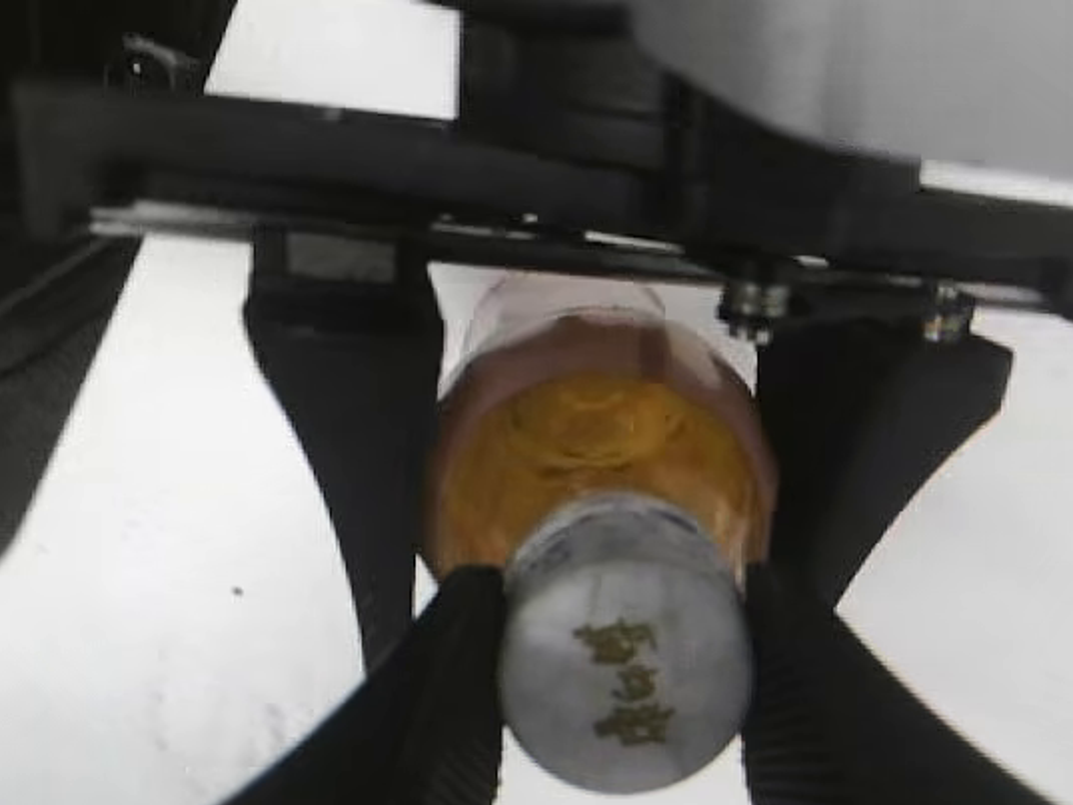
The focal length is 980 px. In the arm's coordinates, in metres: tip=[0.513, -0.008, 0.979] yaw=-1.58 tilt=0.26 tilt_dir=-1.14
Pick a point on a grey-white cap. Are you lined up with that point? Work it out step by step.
Grey-white cap: at (630, 670)
Going straight down, the gripper lands at: (628, 648)
Offset right in the image ≈ -0.003 m
Offset up in the image ≈ 0.005 m (as if seen from straight overhead; perspective puts the point's pixel below the landing spot)
Image right, in the arm's axes = (cos(yaw), sin(yaw)) = (cos(-1.58), sin(-1.58)) = (-0.009, -1.000)
Image up, in the arm's axes = (-sin(yaw), cos(yaw)) = (1.000, -0.009)
Move = offset right × image right + offset up × image up = -0.003 × (-0.009, -1.000) + 0.005 × (1.000, -0.009) = (0.005, 0.003) m
New position = tip + move = (0.513, -0.008) + (0.005, 0.003) = (0.518, -0.005) m
Length of the move = √(0.005² + 0.003²) = 0.006 m
Lined up (within 0.02 m)? 0.006 < 0.02, so yes
